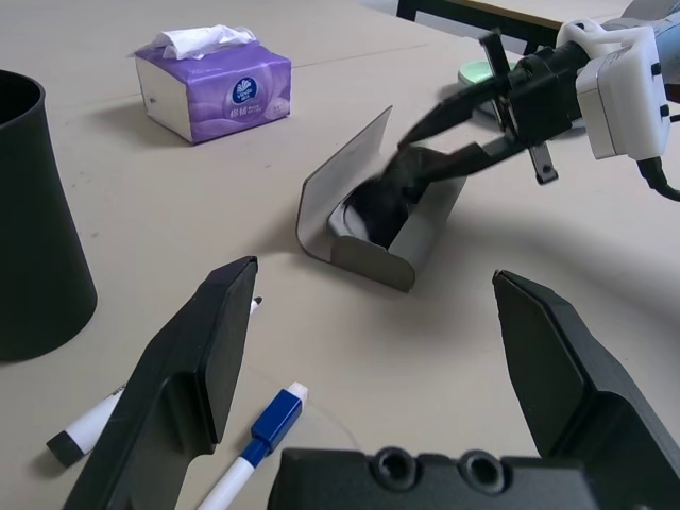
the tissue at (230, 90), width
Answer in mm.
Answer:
Probably around 99 mm.
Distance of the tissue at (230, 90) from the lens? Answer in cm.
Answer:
Looks like 38.1 cm.
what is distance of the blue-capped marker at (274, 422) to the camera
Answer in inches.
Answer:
Maybe 7.3 in.
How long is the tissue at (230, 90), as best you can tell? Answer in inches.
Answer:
Around 5.6 in, longest side.
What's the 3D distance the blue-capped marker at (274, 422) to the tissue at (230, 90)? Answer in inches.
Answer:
approx 12.1 in
